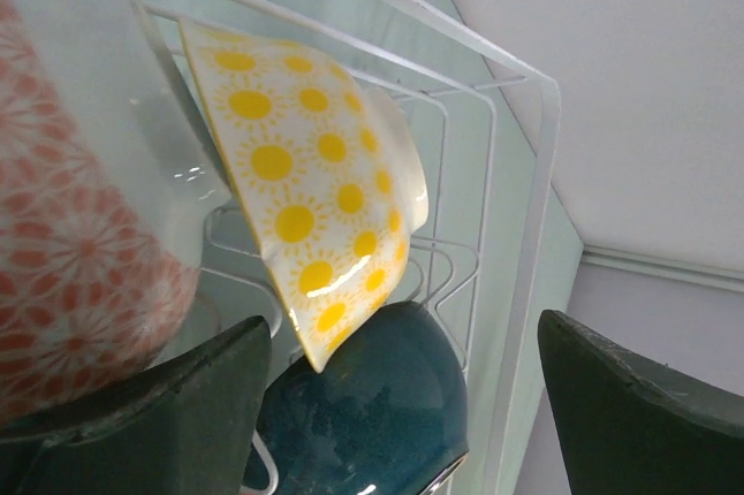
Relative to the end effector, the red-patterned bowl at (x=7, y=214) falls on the left.
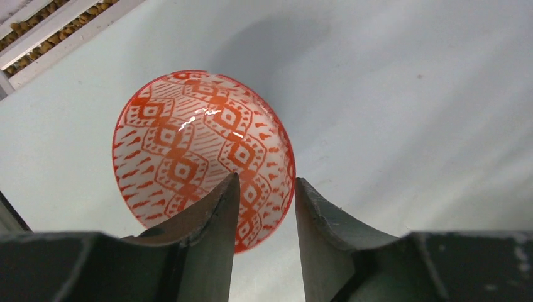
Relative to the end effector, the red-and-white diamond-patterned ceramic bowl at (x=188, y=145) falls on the left.
